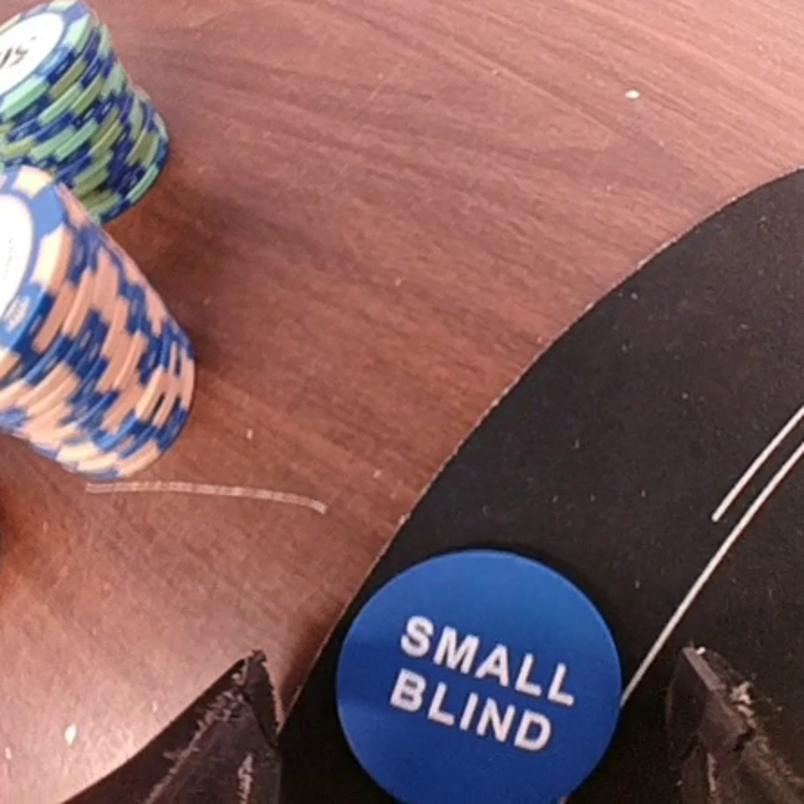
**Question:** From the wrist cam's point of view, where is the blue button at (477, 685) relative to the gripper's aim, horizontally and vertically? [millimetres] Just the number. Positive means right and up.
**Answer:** (+0, +1)

